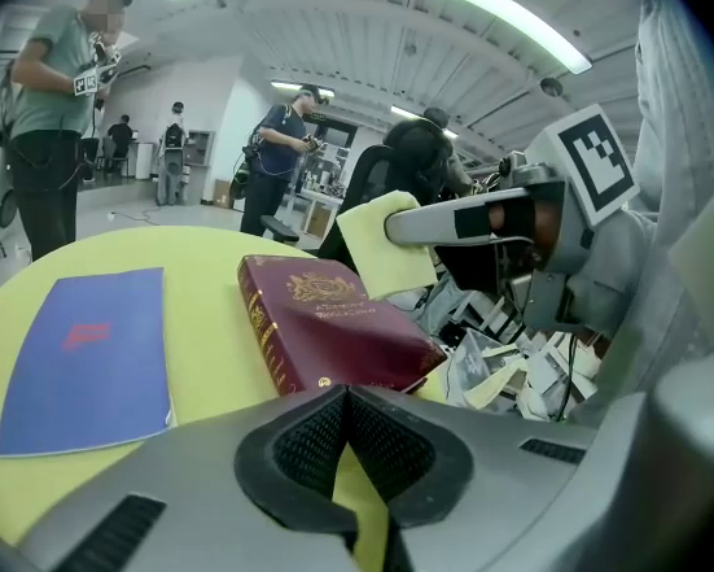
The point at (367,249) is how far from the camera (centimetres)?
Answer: 17.1 cm, roughly.
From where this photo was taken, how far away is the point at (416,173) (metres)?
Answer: 0.633 m.
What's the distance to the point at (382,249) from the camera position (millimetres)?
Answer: Estimated at 165 mm.
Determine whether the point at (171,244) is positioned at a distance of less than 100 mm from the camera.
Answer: No
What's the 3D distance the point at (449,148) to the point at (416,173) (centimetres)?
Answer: Roughly 18.0 cm.
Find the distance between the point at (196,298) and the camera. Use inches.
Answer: I'd estimate 7.3 in.
